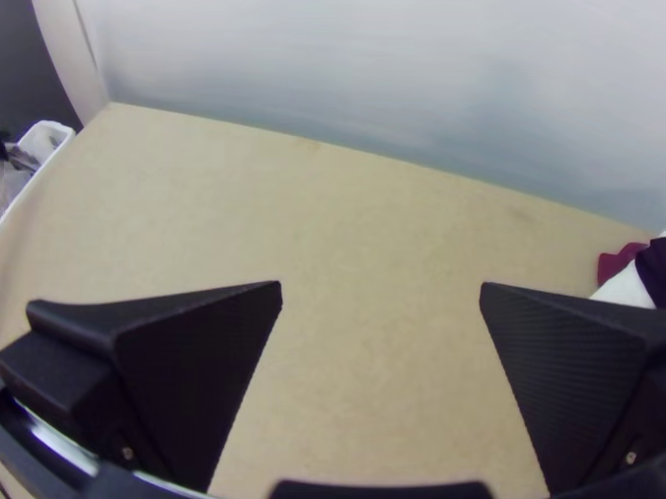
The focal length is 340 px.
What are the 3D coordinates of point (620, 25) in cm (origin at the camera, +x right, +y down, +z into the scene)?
(34.4, -26.6, 22.9)

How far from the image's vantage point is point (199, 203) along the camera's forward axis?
0.430 m

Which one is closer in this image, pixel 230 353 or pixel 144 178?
pixel 230 353

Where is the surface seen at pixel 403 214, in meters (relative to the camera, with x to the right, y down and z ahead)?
(0.081, -0.040, 0.388)

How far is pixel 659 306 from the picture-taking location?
20.9cm

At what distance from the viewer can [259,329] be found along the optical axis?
0.099 m

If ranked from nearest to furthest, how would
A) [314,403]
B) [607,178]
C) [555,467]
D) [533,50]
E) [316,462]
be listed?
[555,467]
[316,462]
[314,403]
[533,50]
[607,178]

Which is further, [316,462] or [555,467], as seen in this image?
[316,462]

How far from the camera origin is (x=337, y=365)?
0.302m

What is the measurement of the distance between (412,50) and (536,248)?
1.051ft

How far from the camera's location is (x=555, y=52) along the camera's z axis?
31.3cm

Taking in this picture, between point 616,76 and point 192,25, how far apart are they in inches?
29.42

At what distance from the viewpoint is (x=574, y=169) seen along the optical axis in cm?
43.4

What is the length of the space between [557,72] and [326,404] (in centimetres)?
48.4

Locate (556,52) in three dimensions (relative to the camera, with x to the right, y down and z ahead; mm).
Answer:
(284, -250, 311)

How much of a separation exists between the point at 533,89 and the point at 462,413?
1.378ft

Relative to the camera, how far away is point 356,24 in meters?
0.415

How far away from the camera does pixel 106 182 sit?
1.580 ft

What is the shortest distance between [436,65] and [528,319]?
17.75 inches

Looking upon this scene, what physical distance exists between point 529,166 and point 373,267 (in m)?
0.339

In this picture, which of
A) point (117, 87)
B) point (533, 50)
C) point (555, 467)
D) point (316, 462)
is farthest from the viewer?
point (117, 87)

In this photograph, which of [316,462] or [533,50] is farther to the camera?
[533,50]

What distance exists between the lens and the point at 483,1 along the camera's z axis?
307mm
